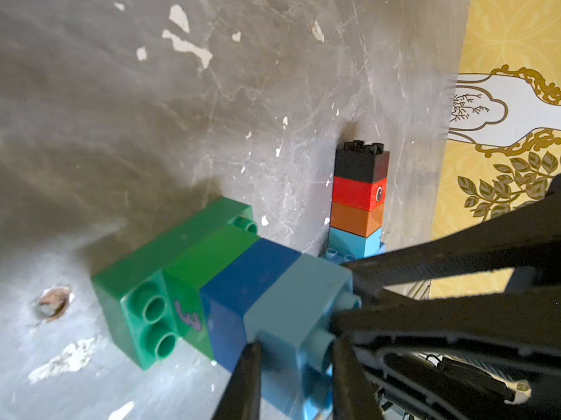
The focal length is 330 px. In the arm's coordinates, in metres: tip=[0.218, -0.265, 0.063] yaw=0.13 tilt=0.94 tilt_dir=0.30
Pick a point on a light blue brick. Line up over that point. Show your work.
Light blue brick: pixel (293, 296)
Where the gripper would land: (288, 359)
Error right in the picture ~ 0.009 m
Error up in the picture ~ 0.014 m
Picture right, in the arm's axes = (cos(yaw), sin(yaw)) = (cos(0.13), sin(0.13)) = (0.992, 0.130)
Picture up, in the arm's axes = (-sin(yaw), cos(yaw)) = (-0.130, 0.992)
Move = error right * picture right + error up * picture up = 0.009 * (0.992, 0.130) + 0.014 * (-0.130, 0.992) = (0.007, 0.015) m
Target = tip + move = (0.218, -0.265) + (0.007, 0.015) = (0.225, -0.250) m
Distance to move = sqrt(0.007**2 + 0.015**2) = 0.017 m
Lined up already (within 0.02 m)? 0.017 < 0.02, so yes
